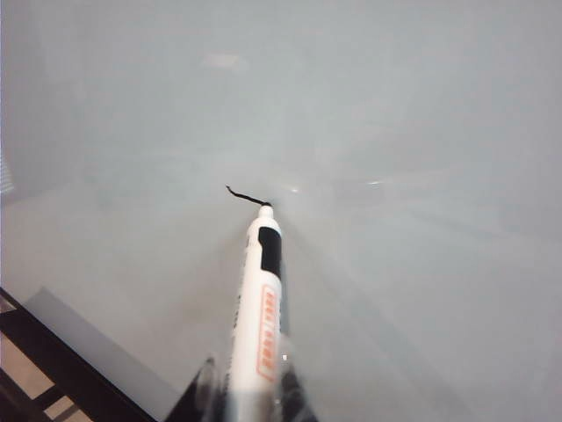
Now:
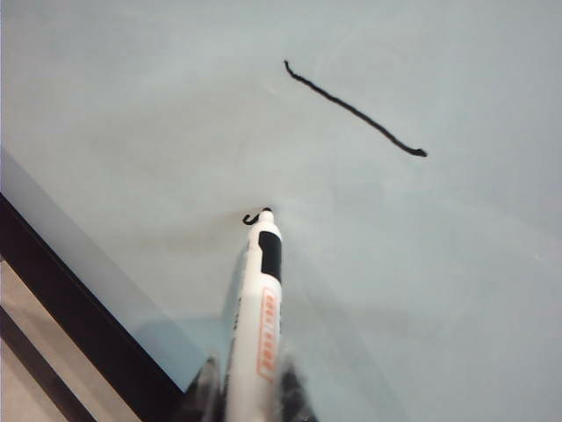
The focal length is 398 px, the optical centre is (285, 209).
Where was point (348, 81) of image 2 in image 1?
[268, 187]
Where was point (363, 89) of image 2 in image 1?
[280, 190]
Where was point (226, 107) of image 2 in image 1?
[199, 226]
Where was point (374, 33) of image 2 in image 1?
[272, 151]
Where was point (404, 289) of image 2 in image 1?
[370, 341]
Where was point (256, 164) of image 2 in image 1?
[232, 265]
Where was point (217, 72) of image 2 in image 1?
[185, 203]
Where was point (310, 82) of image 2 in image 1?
[246, 194]
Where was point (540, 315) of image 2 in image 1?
[471, 335]
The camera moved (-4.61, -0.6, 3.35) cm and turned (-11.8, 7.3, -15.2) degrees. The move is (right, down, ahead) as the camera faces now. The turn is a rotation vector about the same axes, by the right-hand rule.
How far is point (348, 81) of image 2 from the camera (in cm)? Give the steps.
Match in image 1: (268, 187)
Lens distortion: small
With the camera's turn undone = (268, 187) rotated by (11.8, -7.3, 15.2) degrees = (234, 92)
Shift in x = 234 - 348 = -114 px
Pixels from centre = 234 - 285 = -51 px
Depth = (focal length * move right - pixels from centre * move ahead) / shift = (398 * (-4.61) - (-51) * 3.35) / (-114) = (-1834.78 - (-170.85)) / (-114) = -1663.93 / (-114) = 14.6 cm
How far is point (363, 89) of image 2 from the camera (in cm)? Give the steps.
Match in image 1: (280, 190)
Lens distortion: small
With the camera's turn undone = (280, 190) rotated by (11.8, -7.3, 15.2) degrees = (245, 99)
Shift in x = 245 - 363 = -118 px
Pixels from centre = 245 - 285 = -40 px
Depth = (focal length * move right - pixels from centre * move ahead) / shift = (398 * (-4.61) - (-40) * 3.35) / (-118) = (-1834.78 - (-134)) / (-118) = -1700.78 / (-118) = 14.4 cm
